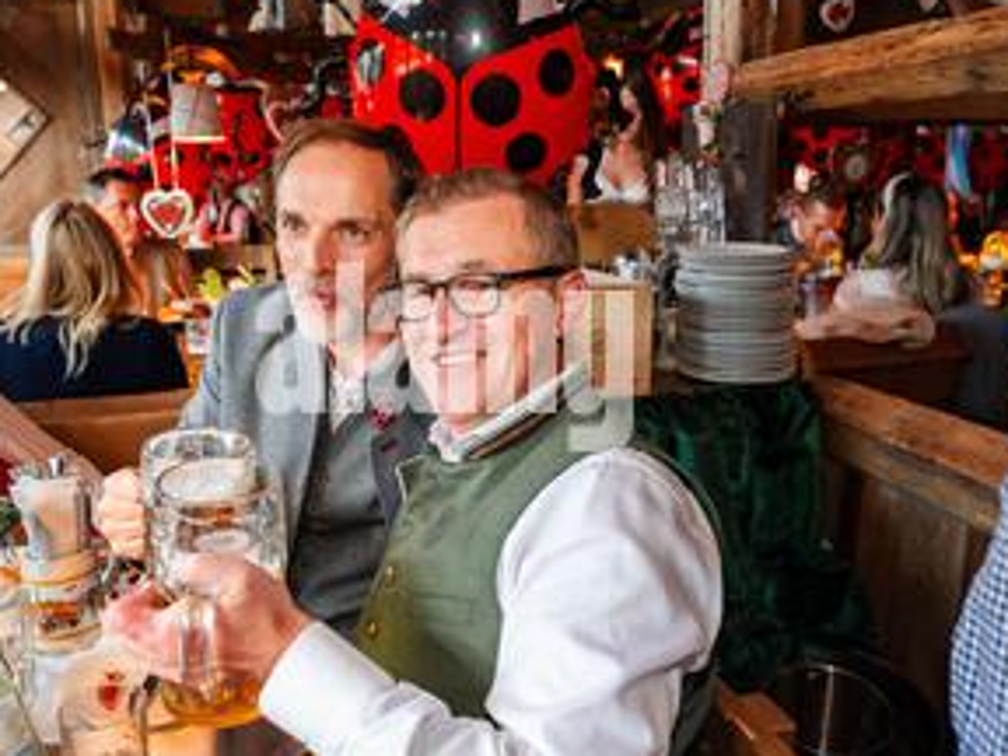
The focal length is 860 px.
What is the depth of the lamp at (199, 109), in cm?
441.8
